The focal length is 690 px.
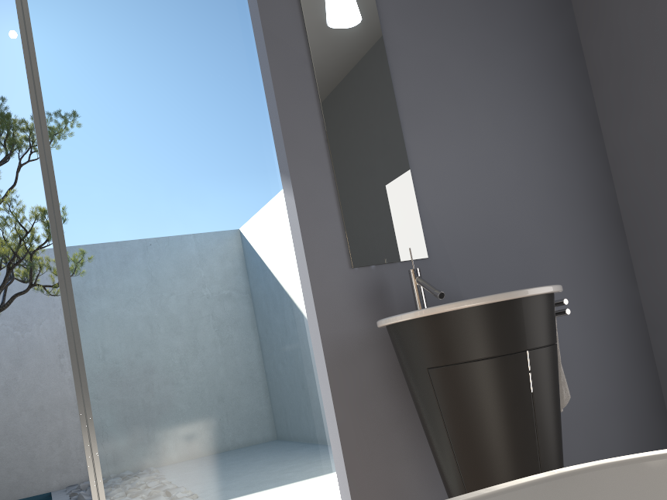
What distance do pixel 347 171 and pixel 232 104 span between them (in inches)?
21.2

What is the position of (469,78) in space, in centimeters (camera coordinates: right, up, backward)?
(61, 77, -318)

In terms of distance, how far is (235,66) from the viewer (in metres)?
2.86

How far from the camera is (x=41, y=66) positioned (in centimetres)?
254

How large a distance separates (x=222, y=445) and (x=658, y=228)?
2182mm

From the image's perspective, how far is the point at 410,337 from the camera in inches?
88.3

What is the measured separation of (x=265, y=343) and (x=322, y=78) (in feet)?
3.63

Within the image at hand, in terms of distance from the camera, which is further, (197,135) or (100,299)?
(197,135)

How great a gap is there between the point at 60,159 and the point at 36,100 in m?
0.23

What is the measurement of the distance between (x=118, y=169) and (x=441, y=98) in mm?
1430

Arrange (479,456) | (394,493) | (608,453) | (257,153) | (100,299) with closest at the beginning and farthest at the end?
(479,456) < (100,299) < (394,493) < (257,153) < (608,453)

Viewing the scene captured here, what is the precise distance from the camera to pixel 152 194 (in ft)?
8.54

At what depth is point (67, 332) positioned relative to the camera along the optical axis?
7.74ft

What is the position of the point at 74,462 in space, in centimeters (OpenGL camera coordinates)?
(-293, -240, -754)

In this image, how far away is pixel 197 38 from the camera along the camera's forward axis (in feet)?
9.25

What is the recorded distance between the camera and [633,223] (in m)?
3.31

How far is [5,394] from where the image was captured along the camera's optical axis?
24.4ft

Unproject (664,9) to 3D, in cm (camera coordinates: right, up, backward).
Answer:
(143, 103, -308)

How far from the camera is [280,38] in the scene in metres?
2.84

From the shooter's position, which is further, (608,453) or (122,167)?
(608,453)

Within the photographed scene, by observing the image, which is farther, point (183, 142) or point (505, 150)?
point (505, 150)

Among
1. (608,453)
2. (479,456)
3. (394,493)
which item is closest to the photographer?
(479,456)

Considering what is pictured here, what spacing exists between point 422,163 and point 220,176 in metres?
0.87
